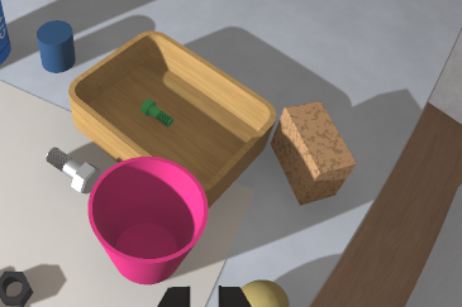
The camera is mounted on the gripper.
Am I to the right of the tray at 185,97, meaning I should slide left? (yes/no)

yes

Compute the displacement from the fingertips to the ball at 267,302 in the end-effector frame.

1.8 in right, 4.2 in down and 6.3 in forward

Depth of the cup at 147,216 from the viewer?

about 15.2 in

